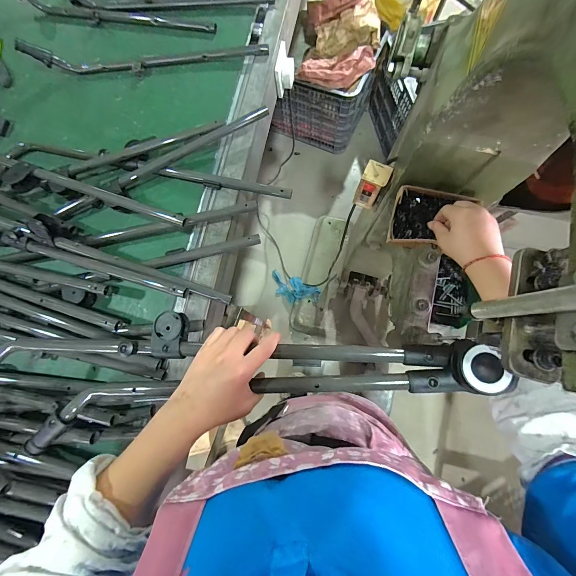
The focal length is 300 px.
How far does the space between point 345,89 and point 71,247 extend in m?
1.18

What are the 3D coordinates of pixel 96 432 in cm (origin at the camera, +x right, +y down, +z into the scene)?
(-29.7, 22.1, 48.1)

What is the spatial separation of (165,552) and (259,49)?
85.3 centimetres

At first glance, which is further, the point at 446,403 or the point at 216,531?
the point at 446,403

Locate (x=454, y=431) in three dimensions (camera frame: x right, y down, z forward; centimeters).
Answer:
(73.0, 61.8, 134.2)

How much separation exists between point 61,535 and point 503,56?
1.928ft

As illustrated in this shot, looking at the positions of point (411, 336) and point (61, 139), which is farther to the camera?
point (61, 139)

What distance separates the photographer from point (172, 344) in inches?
15.41

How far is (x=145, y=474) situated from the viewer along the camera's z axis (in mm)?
315

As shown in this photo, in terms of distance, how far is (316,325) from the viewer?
1288 millimetres

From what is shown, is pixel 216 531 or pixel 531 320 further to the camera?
pixel 216 531

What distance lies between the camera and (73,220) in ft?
1.93

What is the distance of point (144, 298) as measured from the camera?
1.842 ft

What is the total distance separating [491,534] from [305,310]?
1.09 m

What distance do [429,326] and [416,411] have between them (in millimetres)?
978

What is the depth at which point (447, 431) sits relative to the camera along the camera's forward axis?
1.34 meters

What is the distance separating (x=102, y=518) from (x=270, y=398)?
63.8cm

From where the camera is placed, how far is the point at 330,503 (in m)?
0.21

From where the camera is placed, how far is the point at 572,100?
0.17 m

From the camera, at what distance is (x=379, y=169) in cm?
54.7

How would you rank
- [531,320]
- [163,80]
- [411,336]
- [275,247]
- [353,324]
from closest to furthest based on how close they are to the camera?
[531,320] → [411,336] → [163,80] → [353,324] → [275,247]

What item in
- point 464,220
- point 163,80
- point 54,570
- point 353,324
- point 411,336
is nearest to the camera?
point 54,570

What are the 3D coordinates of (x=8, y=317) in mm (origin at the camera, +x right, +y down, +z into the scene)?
(-511, 51, 551)
